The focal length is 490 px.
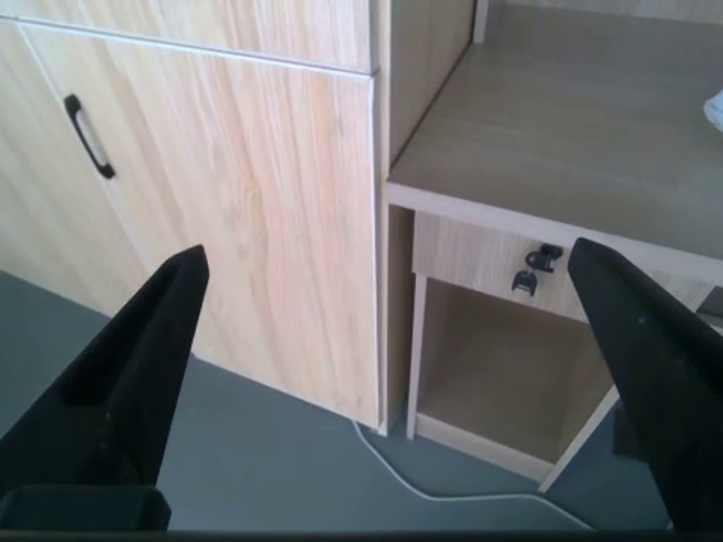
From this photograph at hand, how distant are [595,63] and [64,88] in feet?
2.11

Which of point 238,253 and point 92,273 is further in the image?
point 92,273

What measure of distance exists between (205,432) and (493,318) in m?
0.63

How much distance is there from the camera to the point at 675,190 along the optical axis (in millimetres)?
475

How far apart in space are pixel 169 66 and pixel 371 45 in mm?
222

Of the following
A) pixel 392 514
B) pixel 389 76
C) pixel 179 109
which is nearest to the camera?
pixel 389 76

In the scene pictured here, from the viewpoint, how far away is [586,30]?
669 millimetres

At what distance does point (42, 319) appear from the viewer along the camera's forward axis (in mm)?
1161

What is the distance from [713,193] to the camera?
1.545 feet

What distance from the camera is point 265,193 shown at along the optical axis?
22.48 inches

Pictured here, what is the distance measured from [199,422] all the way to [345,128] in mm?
766

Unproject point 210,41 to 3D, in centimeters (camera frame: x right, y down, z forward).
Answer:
(-14.0, -21.3, 45.5)

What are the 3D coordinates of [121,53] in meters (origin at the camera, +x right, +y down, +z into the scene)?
(-0.249, -0.226, 0.503)

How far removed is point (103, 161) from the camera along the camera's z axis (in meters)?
0.65

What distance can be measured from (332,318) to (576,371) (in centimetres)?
49.4

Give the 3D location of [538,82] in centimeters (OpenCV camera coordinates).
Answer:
(21.1, -22.4, 59.7)

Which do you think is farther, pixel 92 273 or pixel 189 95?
pixel 92 273

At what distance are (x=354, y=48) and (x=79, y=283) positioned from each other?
84.3cm

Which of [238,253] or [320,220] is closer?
[320,220]

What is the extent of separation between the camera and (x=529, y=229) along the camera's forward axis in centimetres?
46.7

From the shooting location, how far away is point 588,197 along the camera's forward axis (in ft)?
1.55

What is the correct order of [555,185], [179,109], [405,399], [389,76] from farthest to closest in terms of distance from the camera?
[405,399] > [179,109] > [555,185] > [389,76]

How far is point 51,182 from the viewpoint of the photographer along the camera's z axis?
743mm
